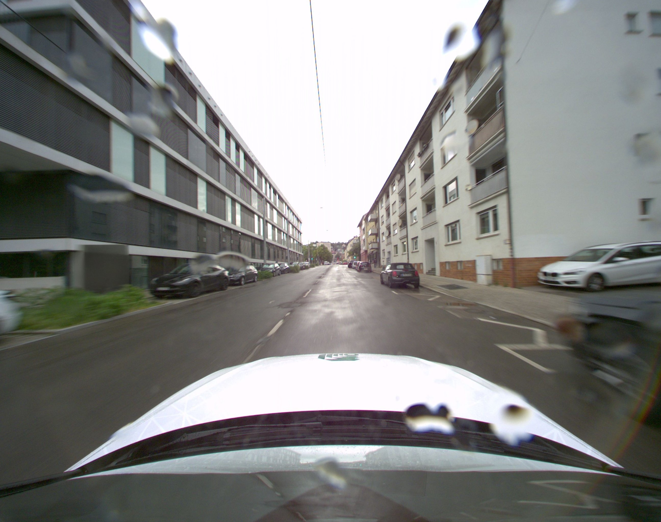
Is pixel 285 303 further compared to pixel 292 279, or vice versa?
pixel 292 279

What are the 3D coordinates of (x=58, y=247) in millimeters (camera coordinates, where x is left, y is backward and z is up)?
(12048, -10760, 506)

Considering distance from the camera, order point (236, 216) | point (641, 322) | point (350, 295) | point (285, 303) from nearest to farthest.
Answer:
point (641, 322) → point (285, 303) → point (350, 295) → point (236, 216)

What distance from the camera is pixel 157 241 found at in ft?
53.3

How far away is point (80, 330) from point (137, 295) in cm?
247

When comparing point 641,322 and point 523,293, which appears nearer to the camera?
point 641,322

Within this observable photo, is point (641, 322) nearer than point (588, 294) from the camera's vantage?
Yes

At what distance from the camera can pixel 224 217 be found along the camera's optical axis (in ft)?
86.8

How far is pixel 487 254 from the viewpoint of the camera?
1232 centimetres

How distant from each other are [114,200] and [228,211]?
46.1 ft

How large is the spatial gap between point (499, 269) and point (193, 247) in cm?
2156

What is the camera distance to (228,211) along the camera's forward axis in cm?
2752

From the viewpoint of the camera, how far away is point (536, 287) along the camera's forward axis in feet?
32.4

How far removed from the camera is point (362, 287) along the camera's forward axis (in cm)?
1380

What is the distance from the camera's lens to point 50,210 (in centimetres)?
1114

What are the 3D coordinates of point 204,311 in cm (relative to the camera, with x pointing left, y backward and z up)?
(420, -797, -166)

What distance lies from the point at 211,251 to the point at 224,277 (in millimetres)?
10719

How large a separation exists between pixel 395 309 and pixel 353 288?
19.1 feet

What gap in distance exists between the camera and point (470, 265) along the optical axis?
567 inches

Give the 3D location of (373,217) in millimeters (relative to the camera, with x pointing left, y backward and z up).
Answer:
(-7044, -44904, 7601)

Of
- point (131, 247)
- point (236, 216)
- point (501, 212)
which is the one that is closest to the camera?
point (501, 212)

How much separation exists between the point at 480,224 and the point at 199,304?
14.2 meters

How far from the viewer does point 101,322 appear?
679 cm
